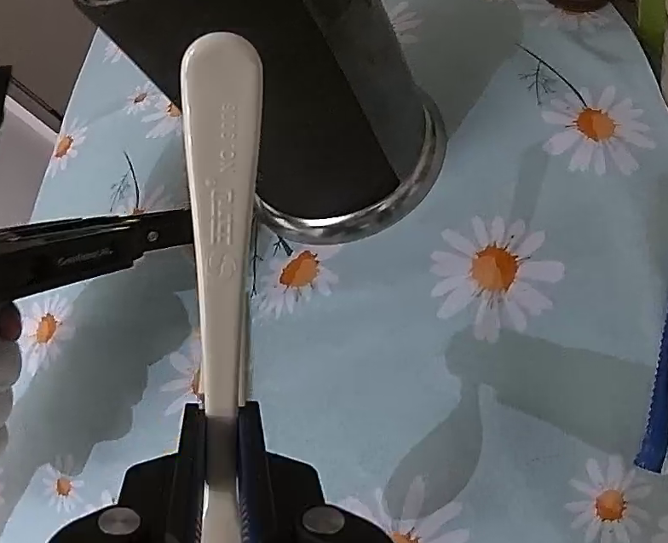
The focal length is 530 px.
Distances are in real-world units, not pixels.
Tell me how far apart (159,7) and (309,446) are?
0.190 meters

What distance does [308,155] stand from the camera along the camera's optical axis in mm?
224

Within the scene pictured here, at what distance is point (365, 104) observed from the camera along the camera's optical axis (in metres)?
0.210

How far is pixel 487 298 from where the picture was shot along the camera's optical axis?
0.231m

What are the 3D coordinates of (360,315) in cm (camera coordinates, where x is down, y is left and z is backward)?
(2.1, -1.3, -25.0)

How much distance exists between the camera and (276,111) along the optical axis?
0.198 m

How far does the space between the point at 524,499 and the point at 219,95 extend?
7.29 inches

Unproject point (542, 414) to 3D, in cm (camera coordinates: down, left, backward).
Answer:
(5.7, -8.9, -20.1)

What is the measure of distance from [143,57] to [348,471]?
19.0cm

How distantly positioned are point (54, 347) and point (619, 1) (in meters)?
0.439

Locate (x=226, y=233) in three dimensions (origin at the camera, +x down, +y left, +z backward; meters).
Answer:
(-0.008, 0.022, -0.105)

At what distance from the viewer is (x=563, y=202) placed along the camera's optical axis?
0.235m

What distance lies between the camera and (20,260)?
179 millimetres

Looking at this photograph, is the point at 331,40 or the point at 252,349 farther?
the point at 252,349

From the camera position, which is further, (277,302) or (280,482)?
(277,302)

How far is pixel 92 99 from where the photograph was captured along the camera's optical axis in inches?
16.94

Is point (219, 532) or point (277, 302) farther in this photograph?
point (277, 302)

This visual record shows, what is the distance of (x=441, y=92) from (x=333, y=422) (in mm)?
190

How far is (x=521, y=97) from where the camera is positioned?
0.874ft

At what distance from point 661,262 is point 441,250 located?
0.109m

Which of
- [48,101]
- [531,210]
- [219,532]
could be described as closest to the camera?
[219,532]

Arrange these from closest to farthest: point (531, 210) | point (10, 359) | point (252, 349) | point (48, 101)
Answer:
point (10, 359), point (531, 210), point (252, 349), point (48, 101)

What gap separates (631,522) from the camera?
0.552 feet
